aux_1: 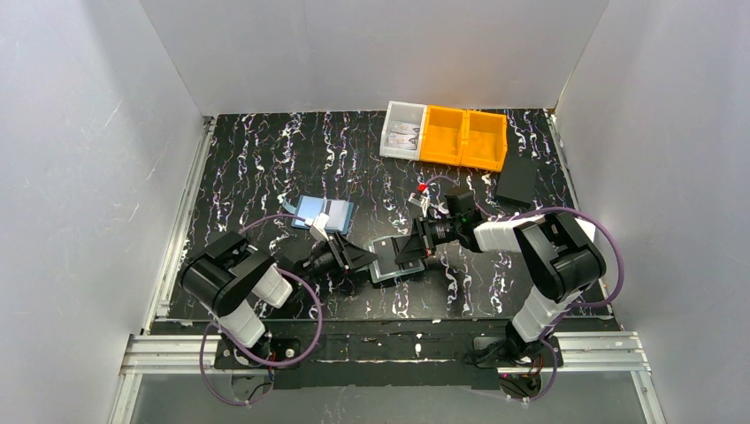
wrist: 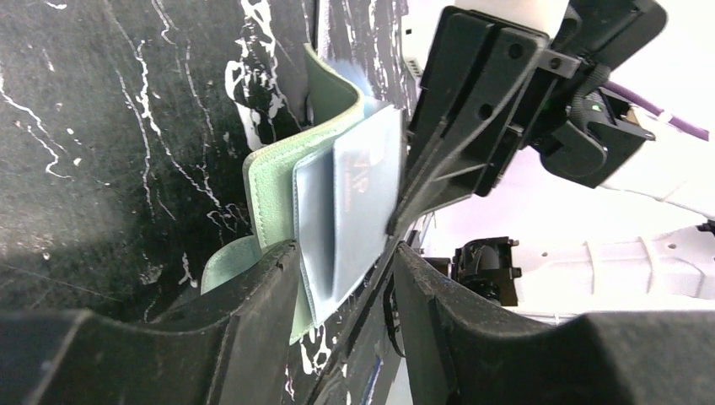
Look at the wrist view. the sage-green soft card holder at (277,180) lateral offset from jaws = Left by 2.4 centimeters.
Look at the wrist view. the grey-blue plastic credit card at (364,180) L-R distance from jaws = Right by 0.8 centimeters.
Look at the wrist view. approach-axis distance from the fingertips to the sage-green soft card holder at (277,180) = 0.8 centimeters.
